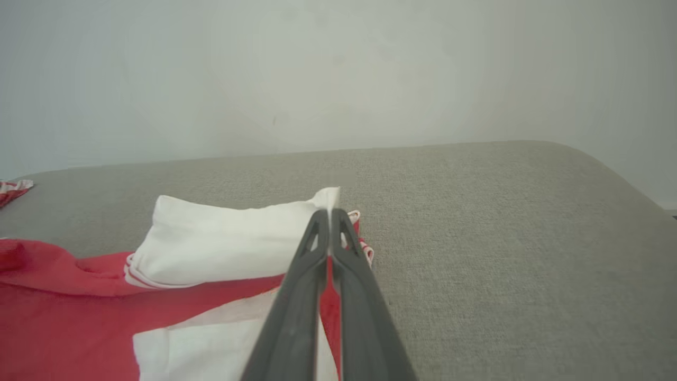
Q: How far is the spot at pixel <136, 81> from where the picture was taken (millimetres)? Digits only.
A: 497
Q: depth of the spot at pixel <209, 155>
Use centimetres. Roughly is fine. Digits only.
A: 58
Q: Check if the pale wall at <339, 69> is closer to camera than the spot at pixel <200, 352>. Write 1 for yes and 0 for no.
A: 0
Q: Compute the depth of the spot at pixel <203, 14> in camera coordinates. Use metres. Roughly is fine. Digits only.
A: 0.42
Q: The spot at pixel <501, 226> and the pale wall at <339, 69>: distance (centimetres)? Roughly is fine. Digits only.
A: 37
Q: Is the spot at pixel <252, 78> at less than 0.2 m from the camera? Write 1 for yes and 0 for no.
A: 0
